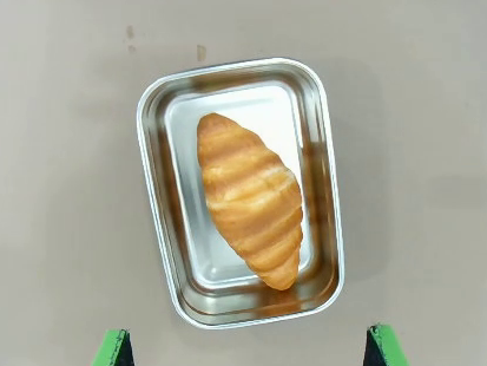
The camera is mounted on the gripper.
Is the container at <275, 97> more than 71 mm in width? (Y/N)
Y
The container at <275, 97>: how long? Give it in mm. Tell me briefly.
My estimate is 195 mm.
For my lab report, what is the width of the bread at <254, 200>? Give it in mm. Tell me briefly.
Approximately 66 mm.
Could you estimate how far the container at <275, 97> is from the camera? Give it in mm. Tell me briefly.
319 mm from the camera.
